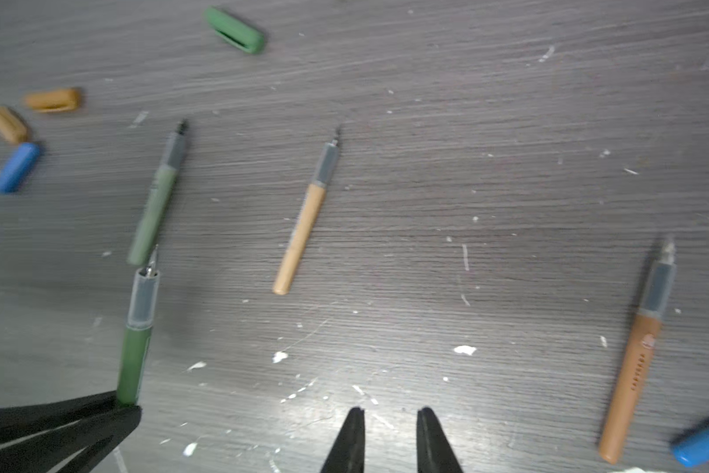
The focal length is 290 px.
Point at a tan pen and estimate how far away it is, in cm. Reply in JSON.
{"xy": [661, 277], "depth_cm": 16.7}
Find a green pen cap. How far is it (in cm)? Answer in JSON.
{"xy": [240, 35], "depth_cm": 24.1}
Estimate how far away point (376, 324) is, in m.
0.209
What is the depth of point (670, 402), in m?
0.168
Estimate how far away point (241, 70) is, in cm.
24.9
